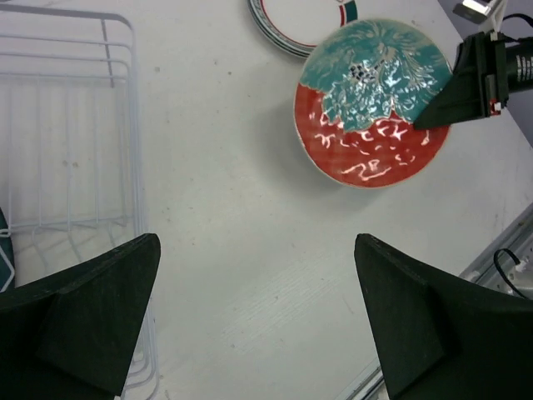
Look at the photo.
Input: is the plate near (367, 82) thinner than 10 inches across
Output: yep
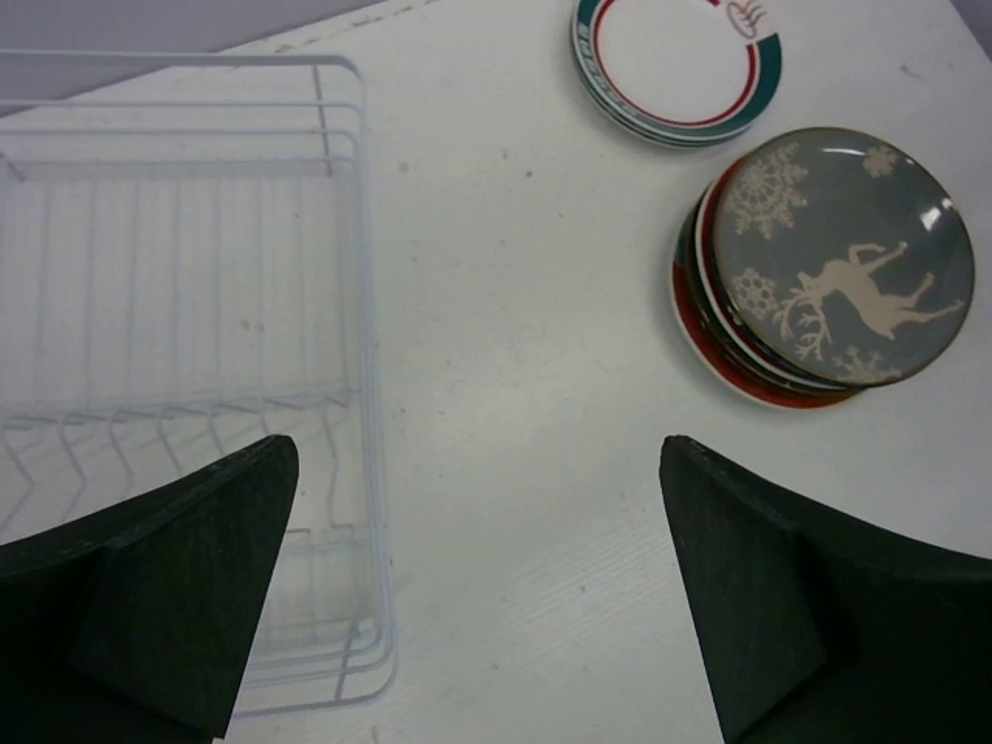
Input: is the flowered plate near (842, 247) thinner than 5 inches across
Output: nope
